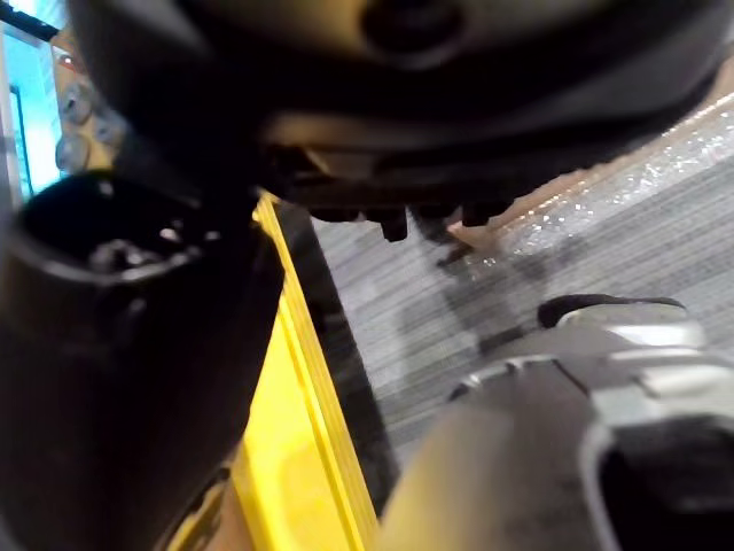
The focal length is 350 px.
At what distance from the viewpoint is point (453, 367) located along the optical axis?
0.67 metres

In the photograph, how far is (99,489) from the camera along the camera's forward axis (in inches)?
1.68

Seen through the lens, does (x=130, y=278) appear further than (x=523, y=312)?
No

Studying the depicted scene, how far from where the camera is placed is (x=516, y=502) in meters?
0.08

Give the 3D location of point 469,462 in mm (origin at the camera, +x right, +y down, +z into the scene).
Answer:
(28, 52, 102)

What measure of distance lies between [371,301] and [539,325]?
328mm

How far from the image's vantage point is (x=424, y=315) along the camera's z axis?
69.3cm

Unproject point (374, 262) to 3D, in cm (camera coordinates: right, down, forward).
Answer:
(0.4, -4.5, 74.4)

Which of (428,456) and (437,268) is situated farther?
(437,268)

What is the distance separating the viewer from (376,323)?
0.74 meters

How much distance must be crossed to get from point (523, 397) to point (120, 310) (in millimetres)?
116

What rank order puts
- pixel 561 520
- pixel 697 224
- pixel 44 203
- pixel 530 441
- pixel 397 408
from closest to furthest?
1. pixel 44 203
2. pixel 561 520
3. pixel 530 441
4. pixel 697 224
5. pixel 397 408

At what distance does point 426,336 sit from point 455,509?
0.61 metres

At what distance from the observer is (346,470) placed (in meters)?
0.54

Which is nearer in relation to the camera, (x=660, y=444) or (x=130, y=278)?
(x=130, y=278)

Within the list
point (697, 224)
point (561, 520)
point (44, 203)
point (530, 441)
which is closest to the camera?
point (44, 203)

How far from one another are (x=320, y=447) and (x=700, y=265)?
638 millimetres

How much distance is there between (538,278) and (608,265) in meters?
0.10

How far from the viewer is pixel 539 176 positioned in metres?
0.07

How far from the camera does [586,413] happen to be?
103mm

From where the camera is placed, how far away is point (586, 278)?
573mm

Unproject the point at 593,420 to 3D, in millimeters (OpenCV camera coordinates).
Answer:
(64, 39, 100)
